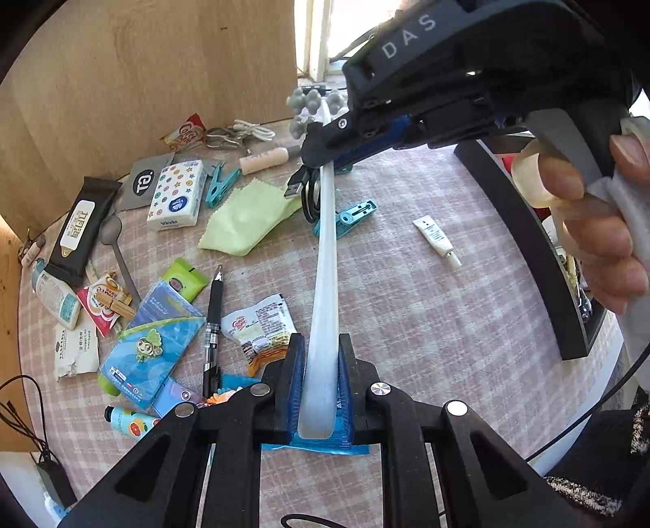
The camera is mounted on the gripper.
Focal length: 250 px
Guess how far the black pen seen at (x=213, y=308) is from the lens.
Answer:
approx. 19.8 cm
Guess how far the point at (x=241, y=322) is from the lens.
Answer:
approx. 19.3 cm
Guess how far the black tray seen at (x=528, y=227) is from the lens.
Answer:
approx. 22.7 cm
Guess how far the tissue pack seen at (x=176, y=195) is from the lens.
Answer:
approx. 20.8 cm
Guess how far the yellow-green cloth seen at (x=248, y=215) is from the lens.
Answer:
approx. 22.6 cm
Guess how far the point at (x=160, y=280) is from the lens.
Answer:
approx. 18.8 cm
